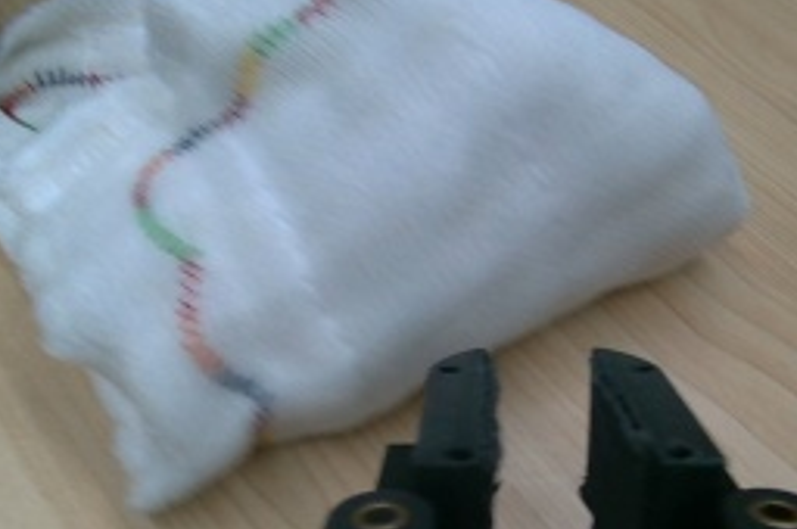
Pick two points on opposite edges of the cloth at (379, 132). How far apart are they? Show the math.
Actual span ~ 13.9 cm
Edge pixels: (27, 289), (607, 31)
Span in the image = sqrt((607 - 27)**2 + (289 - 31)**2) = 635 px
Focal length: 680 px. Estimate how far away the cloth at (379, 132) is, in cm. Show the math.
Distance from the camera = focal length * actual span / span in the image = 680 * 13.9 / 635 = 14.9 cm
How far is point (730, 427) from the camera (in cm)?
16.9
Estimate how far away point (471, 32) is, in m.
0.138
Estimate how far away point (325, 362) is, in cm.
13.9
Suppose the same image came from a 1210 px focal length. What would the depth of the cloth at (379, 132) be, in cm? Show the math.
Distance from the camera = focal length * actual span / span in the image = 1210 * 13.9 / 635 = 26.5 cm
